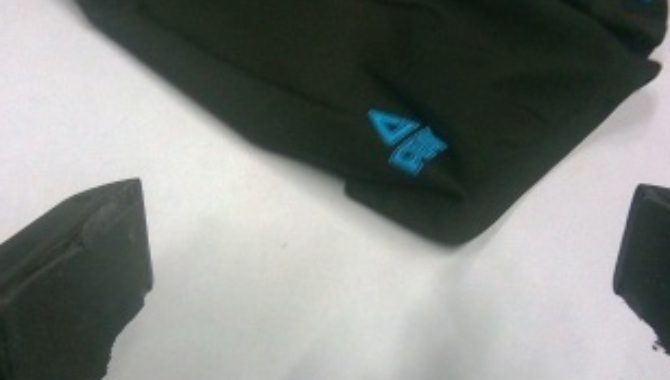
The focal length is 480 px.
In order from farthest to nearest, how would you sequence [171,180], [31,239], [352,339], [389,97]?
[389,97], [171,180], [352,339], [31,239]

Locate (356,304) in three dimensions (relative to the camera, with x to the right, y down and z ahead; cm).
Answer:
(0.7, 3.8, 15.6)

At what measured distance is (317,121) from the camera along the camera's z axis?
0.652ft

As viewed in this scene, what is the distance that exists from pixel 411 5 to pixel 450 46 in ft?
0.128

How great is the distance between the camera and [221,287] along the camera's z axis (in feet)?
0.507

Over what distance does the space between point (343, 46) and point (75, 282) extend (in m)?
0.197

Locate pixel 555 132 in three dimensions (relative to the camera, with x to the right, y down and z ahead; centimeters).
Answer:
(10.2, -2.7, 21.6)

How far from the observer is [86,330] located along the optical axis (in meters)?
0.066

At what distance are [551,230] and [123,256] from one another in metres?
0.162

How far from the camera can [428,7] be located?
0.869 feet

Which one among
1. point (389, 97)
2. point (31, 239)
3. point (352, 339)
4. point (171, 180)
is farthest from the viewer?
point (389, 97)

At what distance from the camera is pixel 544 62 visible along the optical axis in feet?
0.795

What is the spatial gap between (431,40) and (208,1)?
0.393 ft

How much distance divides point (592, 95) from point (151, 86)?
0.209 metres

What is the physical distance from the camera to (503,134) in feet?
0.688

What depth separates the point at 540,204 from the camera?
19.3 centimetres

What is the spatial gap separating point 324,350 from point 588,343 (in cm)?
8.8

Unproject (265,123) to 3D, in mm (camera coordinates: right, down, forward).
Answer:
(-29, -28, 200)

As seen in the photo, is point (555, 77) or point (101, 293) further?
point (555, 77)

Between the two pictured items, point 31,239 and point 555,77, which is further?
point 555,77

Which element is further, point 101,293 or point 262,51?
point 262,51

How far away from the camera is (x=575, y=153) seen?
0.702ft

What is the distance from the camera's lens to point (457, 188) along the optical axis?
0.595 ft
